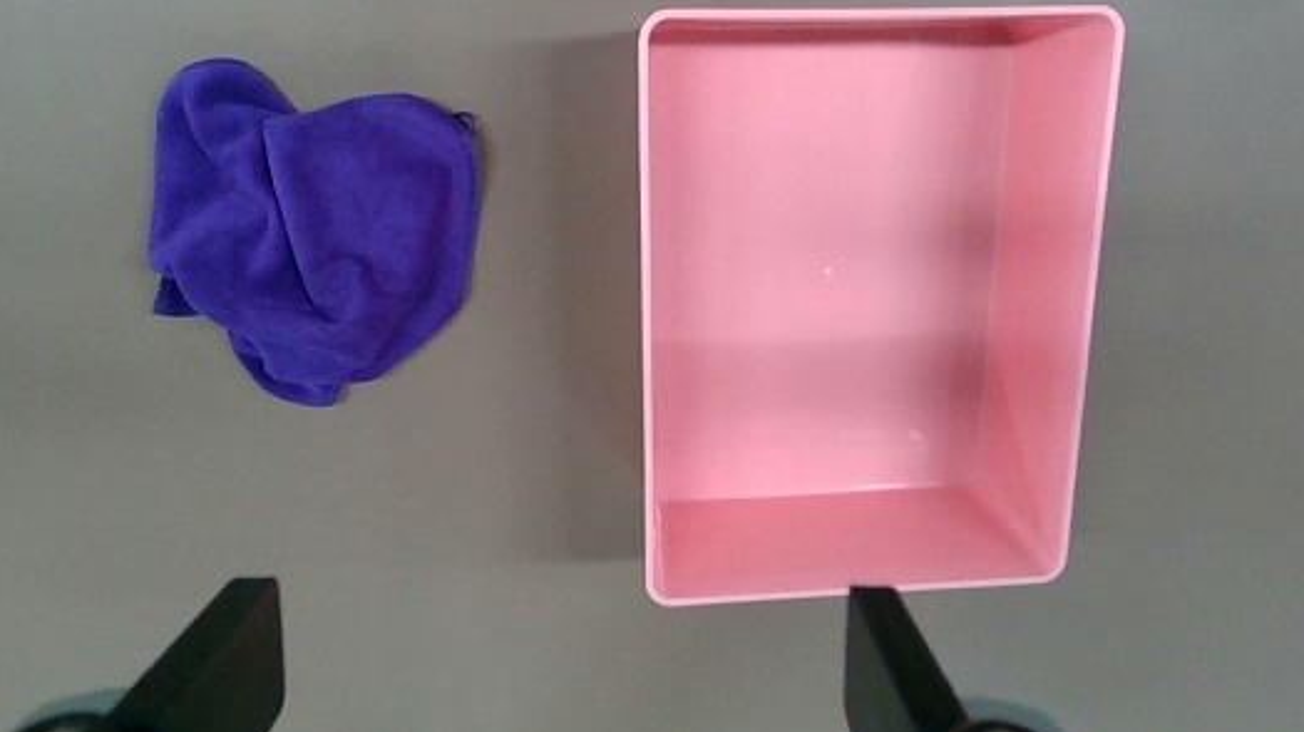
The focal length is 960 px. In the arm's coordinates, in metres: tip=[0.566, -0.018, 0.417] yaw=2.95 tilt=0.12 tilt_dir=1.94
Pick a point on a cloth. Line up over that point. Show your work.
Cloth: at (314, 232)
Where the gripper would land: (566, 202)
Gap right in the picture ~ -0.142 m
Gap up in the picture ~ -0.009 m
Picture right, in the arm's axes = (cos(yaw), sin(yaw)) = (cos(2.95), sin(2.95)) = (-0.982, 0.190)
Picture up, in the arm's axes = (-sin(yaw), cos(yaw)) = (-0.190, -0.982)
Move = gap right * picture right + gap up * picture up = -0.142 * (-0.982, 0.190) + (-0.009) * (-0.190, -0.982) = (0.141, -0.018) m
Target = tip + move = (0.566, -0.018) + (0.141, -0.018) = (0.707, -0.036) m
Distance to move = sqrt(0.141**2 + (-0.018)**2) = 0.142 m
Lined up before moving (within 0.02 m)? 0.142 >= 0.02, so no
